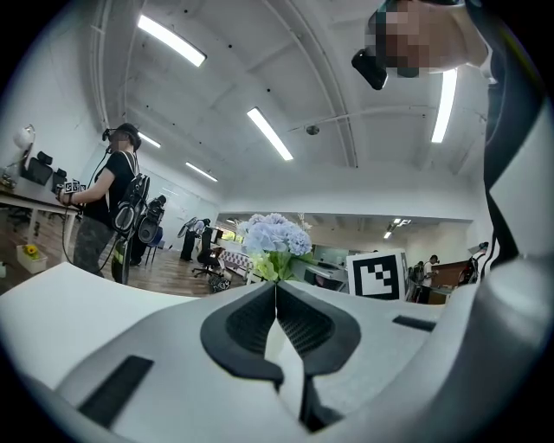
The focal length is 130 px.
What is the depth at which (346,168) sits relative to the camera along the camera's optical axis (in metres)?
3.00

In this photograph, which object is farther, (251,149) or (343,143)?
(251,149)

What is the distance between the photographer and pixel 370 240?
4692 mm

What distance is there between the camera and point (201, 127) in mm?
2973

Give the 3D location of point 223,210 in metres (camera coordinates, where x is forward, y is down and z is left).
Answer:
(5.540, -0.368, 2.303)

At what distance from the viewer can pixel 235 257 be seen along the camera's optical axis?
8.587 feet

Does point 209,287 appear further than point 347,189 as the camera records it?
No

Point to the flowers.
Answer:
(273, 238)

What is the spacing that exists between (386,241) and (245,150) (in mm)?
6459

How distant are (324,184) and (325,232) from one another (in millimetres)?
2825

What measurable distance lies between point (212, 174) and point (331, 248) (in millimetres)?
6037

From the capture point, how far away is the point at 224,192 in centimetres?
578.8

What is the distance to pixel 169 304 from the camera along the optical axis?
1.050 feet

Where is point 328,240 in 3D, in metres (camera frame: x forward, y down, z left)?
(5.320, 0.944, -2.252)

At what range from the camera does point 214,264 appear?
284.5 cm

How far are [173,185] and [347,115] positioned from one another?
5.59 meters

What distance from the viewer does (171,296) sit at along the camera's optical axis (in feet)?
1.22

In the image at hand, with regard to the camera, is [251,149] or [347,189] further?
[251,149]
